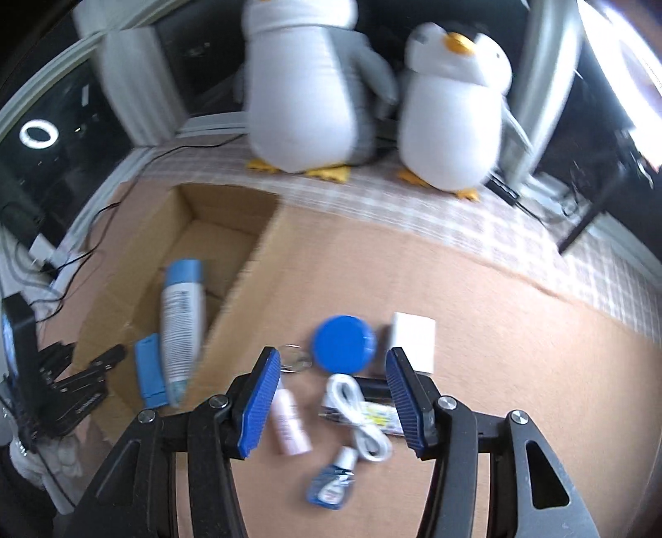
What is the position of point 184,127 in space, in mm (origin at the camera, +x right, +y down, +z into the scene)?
(-344, -372, 433)

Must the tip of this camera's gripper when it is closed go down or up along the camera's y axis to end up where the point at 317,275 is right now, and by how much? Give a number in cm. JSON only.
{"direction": "up", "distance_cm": 4.8}

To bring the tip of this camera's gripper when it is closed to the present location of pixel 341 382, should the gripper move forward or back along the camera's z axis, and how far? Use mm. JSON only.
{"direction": "forward", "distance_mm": 45}

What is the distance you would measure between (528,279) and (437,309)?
12.5cm

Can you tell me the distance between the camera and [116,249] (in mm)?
299

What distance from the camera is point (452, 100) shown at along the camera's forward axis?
0.177 m

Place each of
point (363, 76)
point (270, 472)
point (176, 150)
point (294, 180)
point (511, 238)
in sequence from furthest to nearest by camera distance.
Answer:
1. point (176, 150)
2. point (294, 180)
3. point (511, 238)
4. point (363, 76)
5. point (270, 472)

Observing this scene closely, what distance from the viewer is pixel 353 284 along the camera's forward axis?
238 mm

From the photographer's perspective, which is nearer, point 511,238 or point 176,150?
point 511,238

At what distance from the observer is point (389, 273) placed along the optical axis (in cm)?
24.0

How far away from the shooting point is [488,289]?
0.223 metres

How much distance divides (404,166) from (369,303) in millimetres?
210

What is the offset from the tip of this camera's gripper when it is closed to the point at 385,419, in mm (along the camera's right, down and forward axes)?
(40, 65, 45)

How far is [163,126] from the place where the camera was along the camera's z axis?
0.406 meters

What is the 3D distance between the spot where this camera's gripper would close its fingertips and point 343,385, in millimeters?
58

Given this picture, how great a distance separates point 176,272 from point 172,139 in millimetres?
453

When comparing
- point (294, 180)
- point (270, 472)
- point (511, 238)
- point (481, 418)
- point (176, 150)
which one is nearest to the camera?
point (481, 418)

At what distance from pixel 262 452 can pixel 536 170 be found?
49.6 centimetres

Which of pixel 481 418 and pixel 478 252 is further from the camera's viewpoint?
pixel 478 252

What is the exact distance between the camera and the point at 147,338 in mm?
215

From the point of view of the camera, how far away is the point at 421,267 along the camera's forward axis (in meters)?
0.240

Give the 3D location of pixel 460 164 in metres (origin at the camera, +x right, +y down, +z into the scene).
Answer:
(0.139, -0.133, 0.229)

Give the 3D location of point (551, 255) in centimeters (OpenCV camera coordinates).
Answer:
(27.9, -4.1, 23.4)

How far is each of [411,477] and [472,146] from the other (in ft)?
1.040

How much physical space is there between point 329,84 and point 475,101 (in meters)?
0.148

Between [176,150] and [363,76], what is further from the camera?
[176,150]

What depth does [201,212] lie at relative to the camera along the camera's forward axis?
0.280 meters
